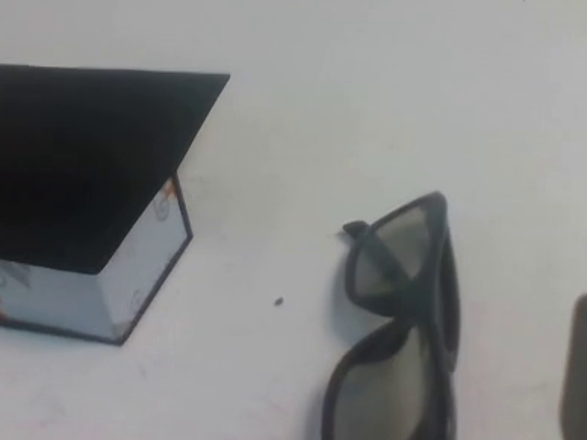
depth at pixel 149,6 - 59 centimeters
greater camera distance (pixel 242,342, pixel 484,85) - pixel 484,85
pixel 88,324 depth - 34 centimeters
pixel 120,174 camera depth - 37 centimeters
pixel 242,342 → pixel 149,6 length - 32 centimeters
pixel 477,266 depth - 36 centimeters
